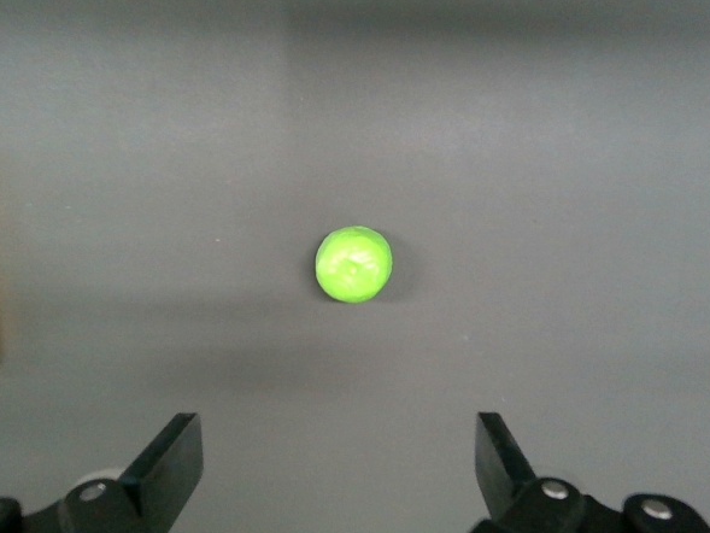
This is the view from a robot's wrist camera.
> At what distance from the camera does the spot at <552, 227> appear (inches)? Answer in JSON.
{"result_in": 19.5}
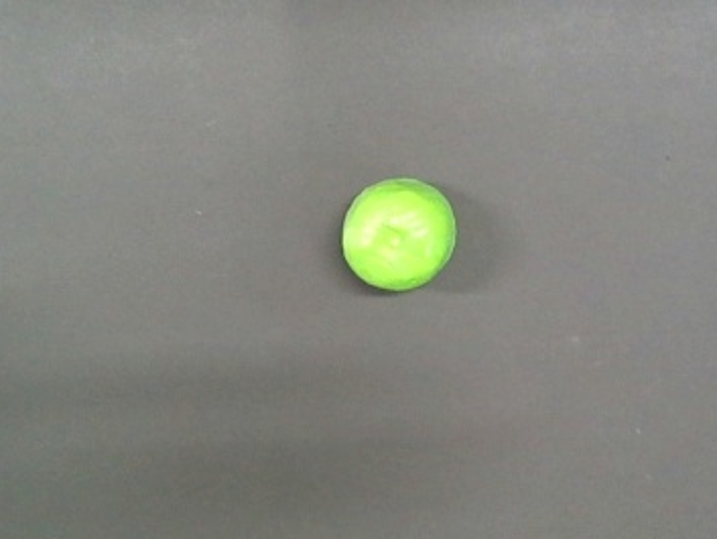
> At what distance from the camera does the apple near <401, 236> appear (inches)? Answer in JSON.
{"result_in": 20.1}
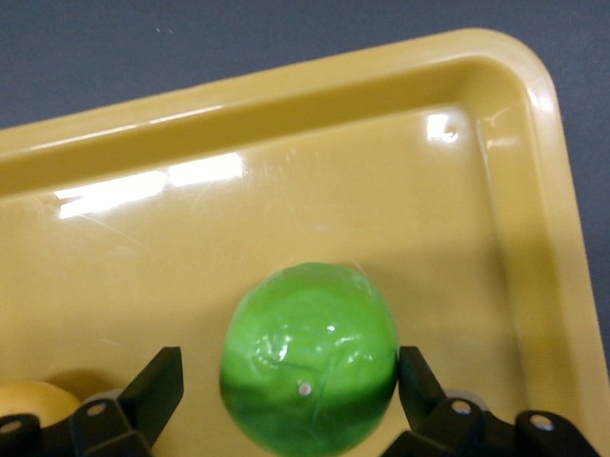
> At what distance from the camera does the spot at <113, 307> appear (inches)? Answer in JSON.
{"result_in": 7.7}
